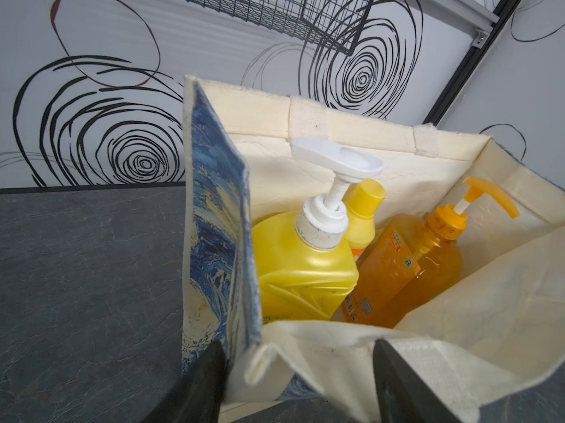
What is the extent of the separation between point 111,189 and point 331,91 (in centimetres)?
49.2

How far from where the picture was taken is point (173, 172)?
20.57 inches

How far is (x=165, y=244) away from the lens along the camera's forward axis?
396 millimetres

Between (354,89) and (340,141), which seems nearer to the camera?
(340,141)

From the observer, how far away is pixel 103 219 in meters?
0.402

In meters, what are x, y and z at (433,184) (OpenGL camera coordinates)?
(0.192, 0.032, -0.288)

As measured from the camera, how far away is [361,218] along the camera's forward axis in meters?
0.222

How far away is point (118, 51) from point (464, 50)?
30.35 inches

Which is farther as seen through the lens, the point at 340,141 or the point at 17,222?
the point at 17,222

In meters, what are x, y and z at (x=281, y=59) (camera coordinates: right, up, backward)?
(0.000, 0.274, -0.458)

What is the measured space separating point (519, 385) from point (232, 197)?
167mm

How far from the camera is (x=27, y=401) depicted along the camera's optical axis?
244mm

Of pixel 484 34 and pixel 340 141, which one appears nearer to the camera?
pixel 340 141

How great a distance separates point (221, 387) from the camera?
0.090 meters

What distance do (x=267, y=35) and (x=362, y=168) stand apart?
40.3 centimetres

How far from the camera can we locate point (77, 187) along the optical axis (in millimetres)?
455

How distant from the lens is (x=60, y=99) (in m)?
0.385
